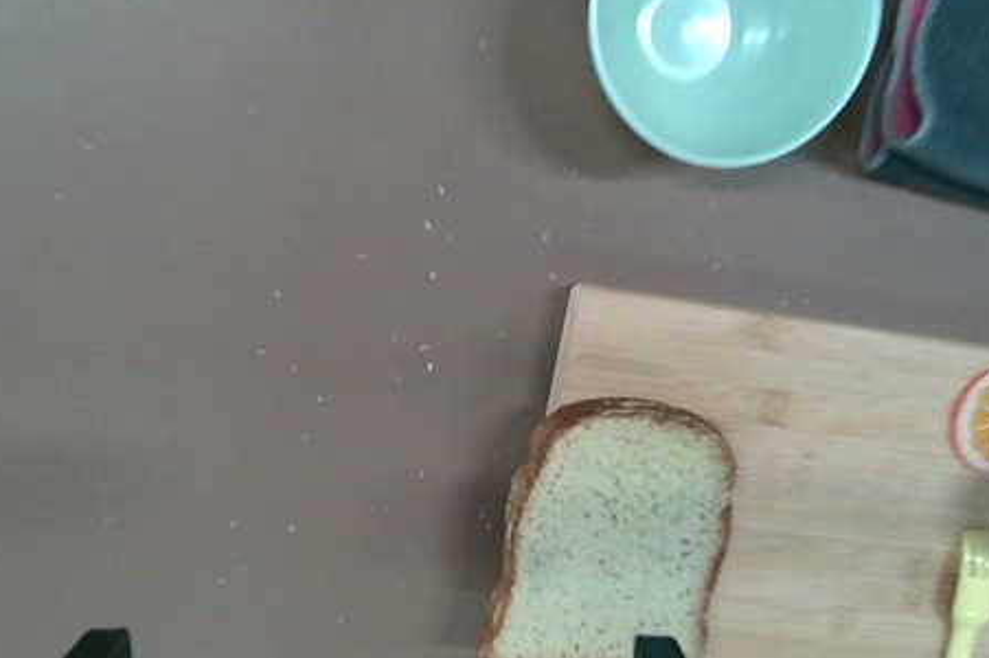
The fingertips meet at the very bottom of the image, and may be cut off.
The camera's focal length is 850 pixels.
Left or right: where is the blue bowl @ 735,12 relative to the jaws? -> right
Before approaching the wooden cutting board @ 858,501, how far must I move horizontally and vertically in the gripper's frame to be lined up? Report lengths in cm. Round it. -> 23 centimeters right and 5 centimeters down
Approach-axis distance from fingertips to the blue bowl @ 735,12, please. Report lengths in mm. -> about 233 millimeters
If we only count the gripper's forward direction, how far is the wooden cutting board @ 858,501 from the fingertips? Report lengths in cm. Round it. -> about 27 centimeters
